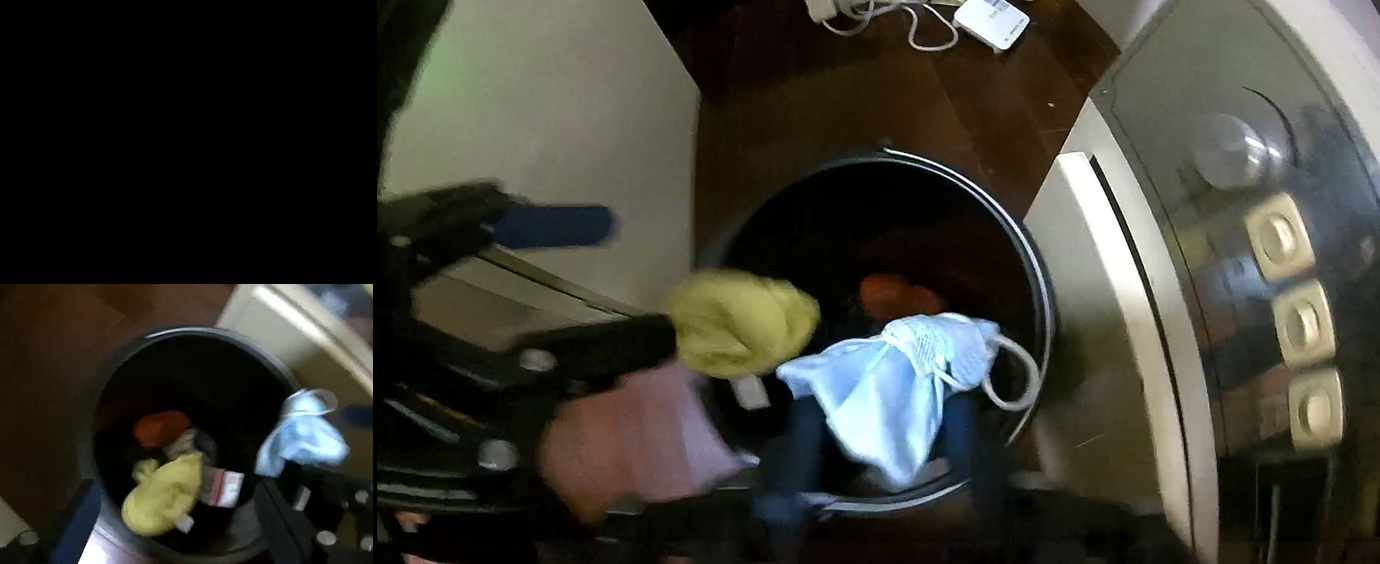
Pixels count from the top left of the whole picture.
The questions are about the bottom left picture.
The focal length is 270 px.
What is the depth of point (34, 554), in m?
0.069
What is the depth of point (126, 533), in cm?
20.8
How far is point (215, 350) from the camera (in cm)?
29.4
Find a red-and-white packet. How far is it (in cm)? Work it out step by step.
Pixel: (226, 487)
Edges: (214, 506), (224, 469)
Size in pixels = √((224 − 214)² + (506 − 469)²) = 38 px
True size ≈ 5.1 cm
Depth = focal length × true size / size in pixels = 270 × 5.1 / 38 = 36.2 cm
